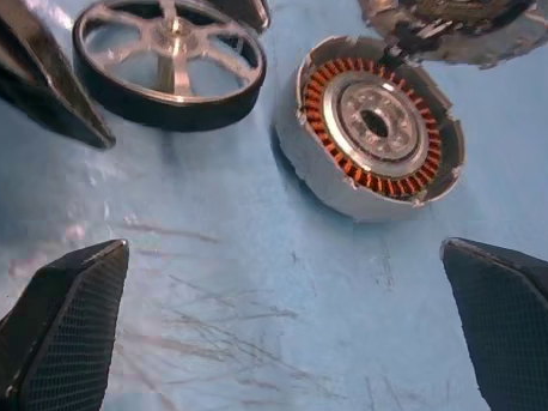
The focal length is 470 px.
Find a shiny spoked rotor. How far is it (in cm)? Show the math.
Pixel: (168, 62)
Endpoints: (75, 54), (265, 72)
Size in pixels = sqrt((265 - 75)^2 + (72 - 54)^2) = 191 px
True size: about 7.9 cm
Distance = focal length * true size / size in pixels = 470 * 7.9 / 191 = 19.4 cm
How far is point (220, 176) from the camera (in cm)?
22.0
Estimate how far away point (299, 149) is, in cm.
22.0
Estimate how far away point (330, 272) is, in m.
0.218
